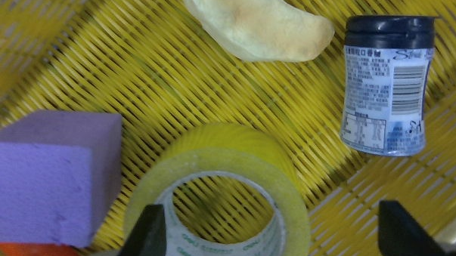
sideways offset of the tape @ 232,151 from fingertips: Left by 18 mm.
axial distance tip to the tape @ 232,151: 37 mm.
vertical aim offset for the tape @ 232,151, gripper frame: Up by 17 mm.
